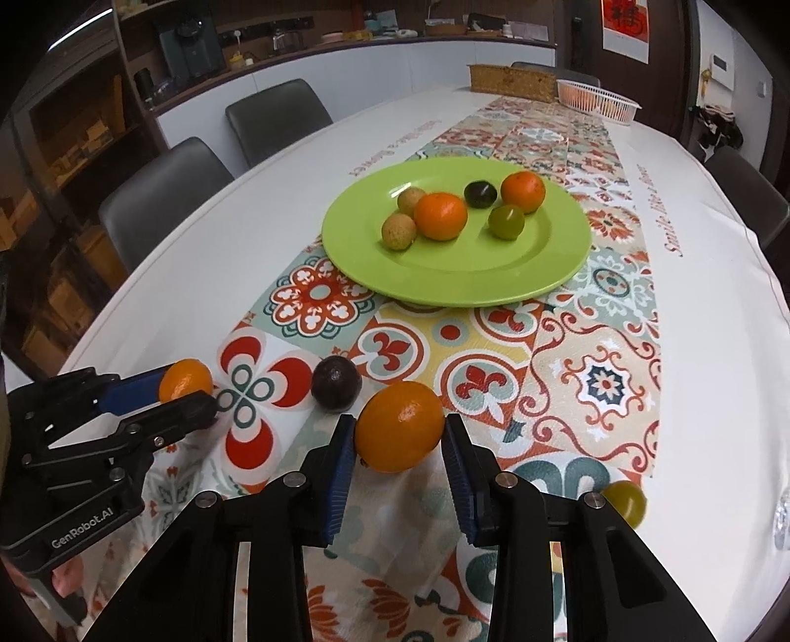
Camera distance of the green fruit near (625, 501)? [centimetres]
9.0 centimetres
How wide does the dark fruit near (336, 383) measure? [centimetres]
2.6 centimetres
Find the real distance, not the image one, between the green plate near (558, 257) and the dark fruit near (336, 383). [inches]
6.5 inches
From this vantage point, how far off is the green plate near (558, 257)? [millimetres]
184 millimetres
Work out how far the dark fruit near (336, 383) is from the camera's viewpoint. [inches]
5.8 inches
